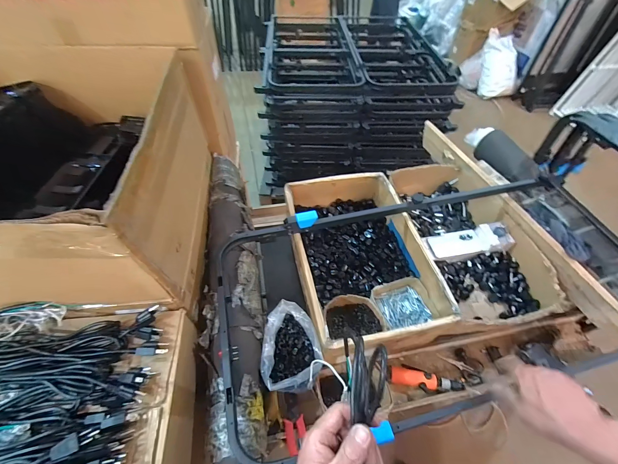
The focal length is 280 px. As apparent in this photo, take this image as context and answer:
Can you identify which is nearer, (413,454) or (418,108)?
(413,454)

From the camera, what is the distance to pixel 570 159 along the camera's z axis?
1.023 meters

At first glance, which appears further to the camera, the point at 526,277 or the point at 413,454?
the point at 413,454

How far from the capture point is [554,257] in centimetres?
80.6

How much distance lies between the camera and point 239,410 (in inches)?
21.01

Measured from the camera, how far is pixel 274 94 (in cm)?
145.6

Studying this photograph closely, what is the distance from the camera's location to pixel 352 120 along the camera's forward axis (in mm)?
1555

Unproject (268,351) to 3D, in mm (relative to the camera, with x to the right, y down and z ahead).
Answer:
(-89, 264, 624)

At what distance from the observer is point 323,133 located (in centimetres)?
163.0

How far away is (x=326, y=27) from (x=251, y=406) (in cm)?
246.4

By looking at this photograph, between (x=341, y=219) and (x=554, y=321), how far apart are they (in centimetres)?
74.9

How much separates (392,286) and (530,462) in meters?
1.175

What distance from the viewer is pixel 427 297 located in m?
0.799

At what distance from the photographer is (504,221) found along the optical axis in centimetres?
92.4

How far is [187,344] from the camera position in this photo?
590mm

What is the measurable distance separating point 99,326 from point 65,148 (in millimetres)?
491

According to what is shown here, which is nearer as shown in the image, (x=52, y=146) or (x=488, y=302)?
(x=52, y=146)

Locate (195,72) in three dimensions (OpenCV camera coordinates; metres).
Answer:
(-0.310, -0.435, 0.767)

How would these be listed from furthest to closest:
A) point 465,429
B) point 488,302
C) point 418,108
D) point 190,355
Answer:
point 418,108 → point 465,429 → point 488,302 → point 190,355

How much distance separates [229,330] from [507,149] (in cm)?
111.4

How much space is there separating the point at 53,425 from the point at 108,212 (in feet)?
1.359

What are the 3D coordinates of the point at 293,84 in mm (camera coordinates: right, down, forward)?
(-82, -756, 1446)

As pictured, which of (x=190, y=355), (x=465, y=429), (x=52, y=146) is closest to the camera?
(x=190, y=355)
